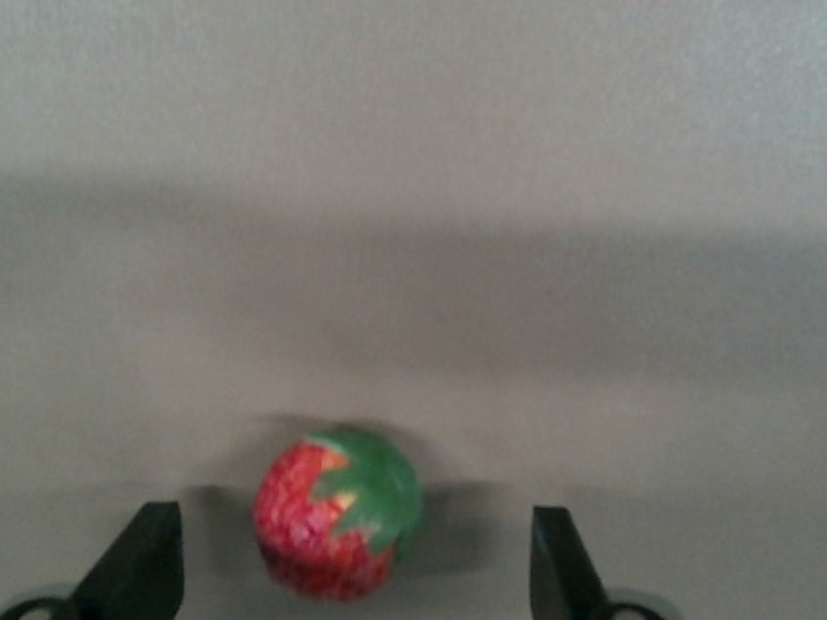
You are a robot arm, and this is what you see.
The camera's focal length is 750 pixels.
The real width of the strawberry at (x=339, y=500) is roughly 3 cm.
